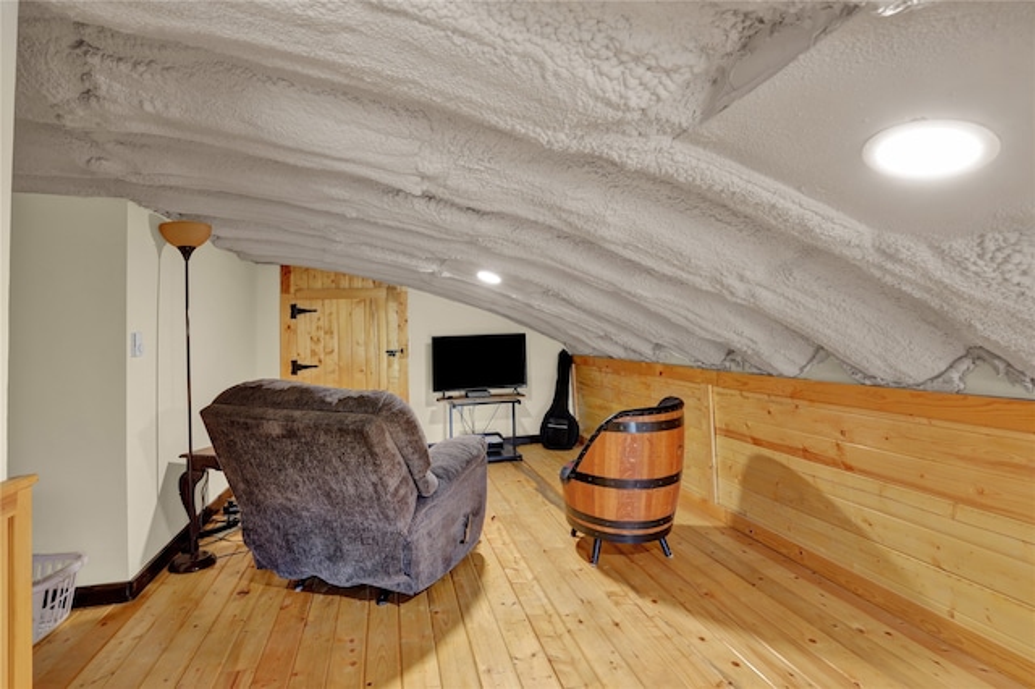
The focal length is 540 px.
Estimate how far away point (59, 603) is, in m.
2.187
